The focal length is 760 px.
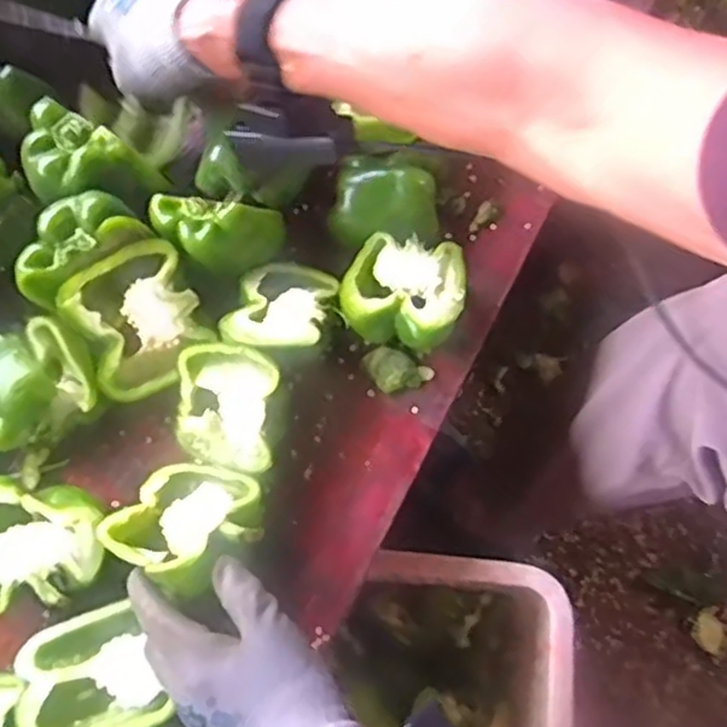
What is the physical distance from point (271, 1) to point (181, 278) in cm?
20.4

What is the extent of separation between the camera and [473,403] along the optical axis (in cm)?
89.2

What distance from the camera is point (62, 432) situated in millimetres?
523

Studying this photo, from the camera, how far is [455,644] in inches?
27.80

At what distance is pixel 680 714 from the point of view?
777 millimetres

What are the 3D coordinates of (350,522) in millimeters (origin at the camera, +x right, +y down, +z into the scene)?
(-8, 104, 502)

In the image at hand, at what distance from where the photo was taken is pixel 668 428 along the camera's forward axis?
542mm

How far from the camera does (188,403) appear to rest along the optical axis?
50.4cm

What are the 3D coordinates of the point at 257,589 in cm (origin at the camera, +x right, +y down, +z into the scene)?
(-6.0, 12.8, 43.5)

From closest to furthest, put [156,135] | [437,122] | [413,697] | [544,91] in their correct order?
[544,91] → [437,122] → [156,135] → [413,697]

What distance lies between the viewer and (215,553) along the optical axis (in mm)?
446

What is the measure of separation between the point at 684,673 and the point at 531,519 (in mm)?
225

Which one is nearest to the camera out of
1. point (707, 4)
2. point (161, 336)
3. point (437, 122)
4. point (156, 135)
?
point (437, 122)

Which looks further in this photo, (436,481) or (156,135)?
(436,481)

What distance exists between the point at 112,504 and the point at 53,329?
0.400 feet

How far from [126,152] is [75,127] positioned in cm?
3.7

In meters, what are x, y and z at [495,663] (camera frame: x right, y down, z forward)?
(0.123, 0.278, 0.701)

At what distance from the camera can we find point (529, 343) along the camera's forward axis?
891mm

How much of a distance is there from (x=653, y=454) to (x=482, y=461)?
32.5cm

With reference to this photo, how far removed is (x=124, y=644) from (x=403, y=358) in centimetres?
25.3

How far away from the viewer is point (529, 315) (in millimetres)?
888

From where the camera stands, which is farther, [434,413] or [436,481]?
[436,481]

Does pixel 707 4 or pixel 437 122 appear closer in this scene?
pixel 437 122
